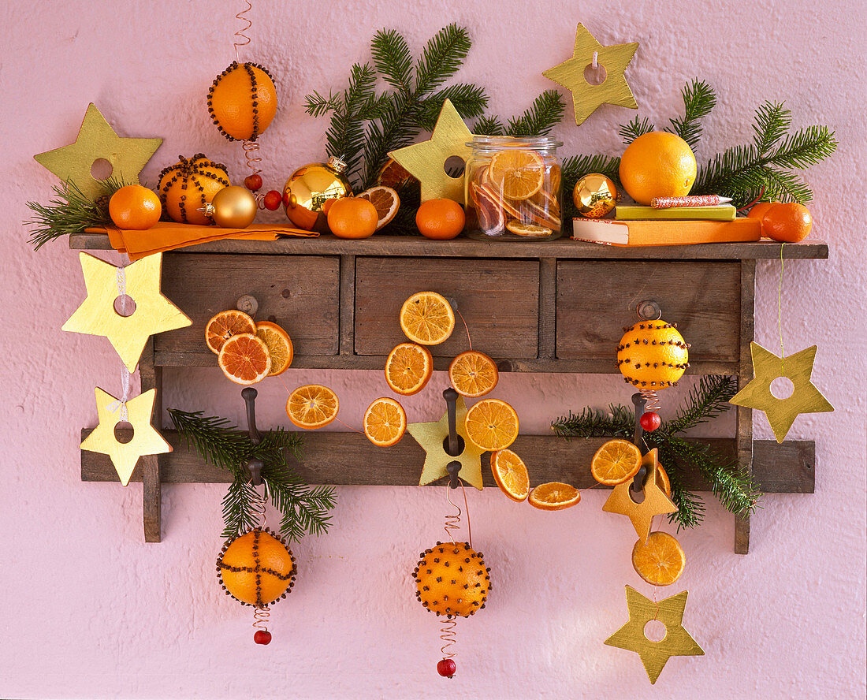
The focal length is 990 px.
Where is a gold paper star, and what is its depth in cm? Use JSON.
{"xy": [95, 150], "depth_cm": 102.9}
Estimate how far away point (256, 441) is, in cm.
104.1
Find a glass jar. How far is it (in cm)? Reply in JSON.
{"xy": [513, 188], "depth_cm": 95.0}
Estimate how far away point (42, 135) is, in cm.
104.6
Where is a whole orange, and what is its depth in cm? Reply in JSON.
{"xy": [135, 207], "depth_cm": 93.9}
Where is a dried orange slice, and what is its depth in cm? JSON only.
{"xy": [426, 318], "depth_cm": 94.0}
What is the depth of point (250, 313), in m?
0.95
